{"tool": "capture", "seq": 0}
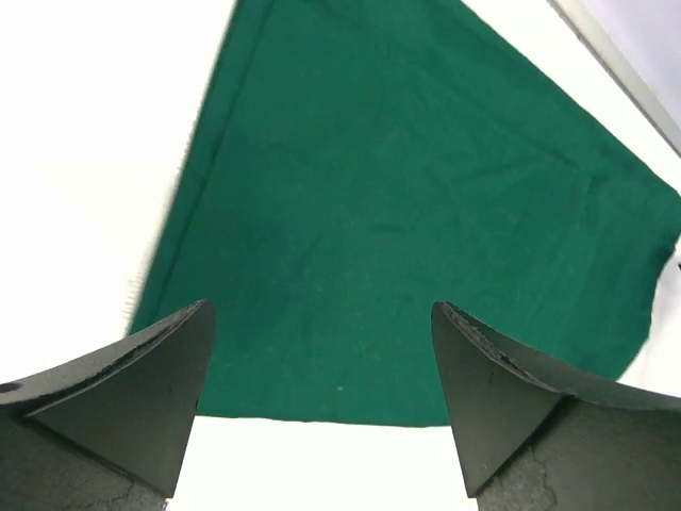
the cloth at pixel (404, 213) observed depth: 31.5 cm.
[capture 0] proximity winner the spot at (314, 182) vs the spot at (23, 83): The spot at (23, 83).
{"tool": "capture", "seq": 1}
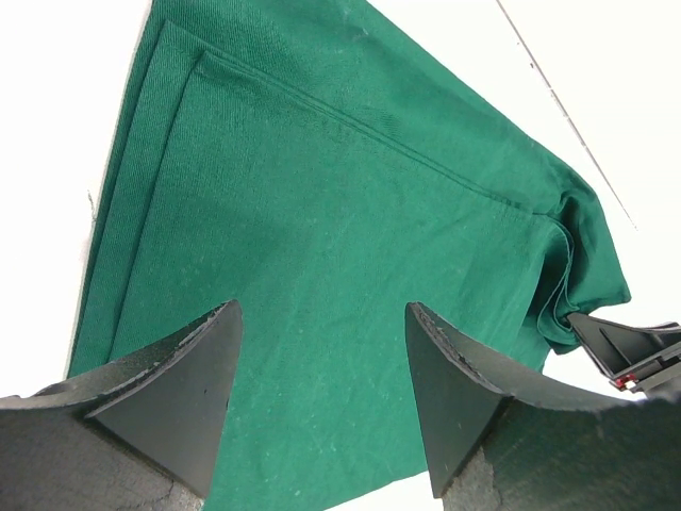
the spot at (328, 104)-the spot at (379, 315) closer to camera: The spot at (328, 104).
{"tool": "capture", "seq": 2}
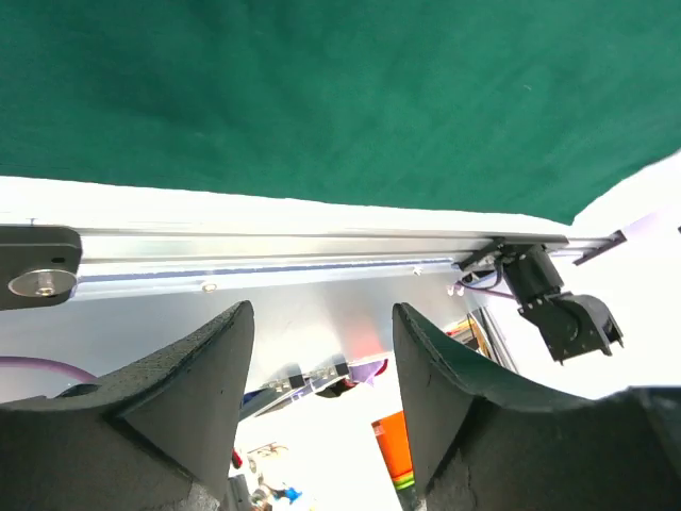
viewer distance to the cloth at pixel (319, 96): 17.3 cm.
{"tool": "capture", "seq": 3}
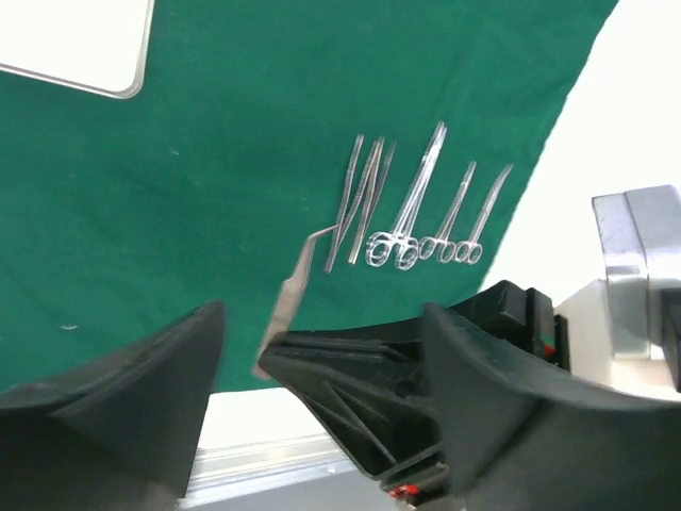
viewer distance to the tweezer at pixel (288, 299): 21.4 cm.
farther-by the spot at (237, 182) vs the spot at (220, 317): 20.1 cm.
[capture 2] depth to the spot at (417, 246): 39.5 cm.
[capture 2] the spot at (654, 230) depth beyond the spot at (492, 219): 29.4 cm.
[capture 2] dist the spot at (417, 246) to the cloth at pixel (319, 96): 24.3 cm.
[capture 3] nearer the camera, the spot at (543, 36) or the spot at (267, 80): The spot at (267, 80).
